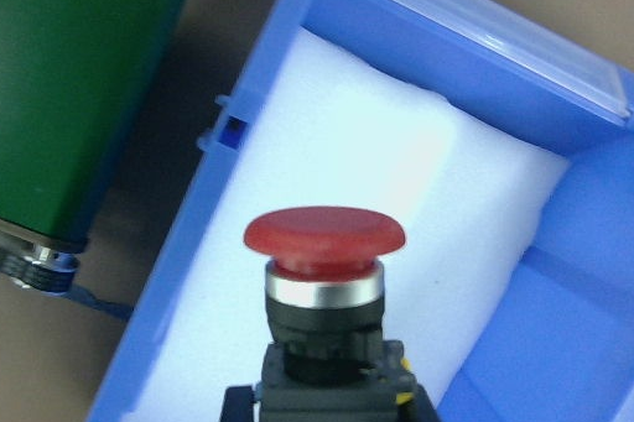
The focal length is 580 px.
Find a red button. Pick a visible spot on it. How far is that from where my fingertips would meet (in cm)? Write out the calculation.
Where the fingertips would meet: at (323, 418), depth ~ 16.0 cm
Red button: at (316, 243), depth ~ 15.1 cm
Forward = object depth - fingertip depth = 15.1 - 16.0 = -0.9 cm
Right of the fingertips ~ -0.3 cm
Down from the fingertips ~ -4.9 cm
Distance = sqrt(forward**2 + right**2 + down**2) = sqrt((-0.9)**2 + (-0.3)**2 + (-4.9)**2) = 5.0 cm
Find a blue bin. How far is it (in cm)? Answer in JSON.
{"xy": [564, 375], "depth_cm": 26.6}
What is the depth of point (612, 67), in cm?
30.1
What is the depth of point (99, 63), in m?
0.256
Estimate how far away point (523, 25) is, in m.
0.293
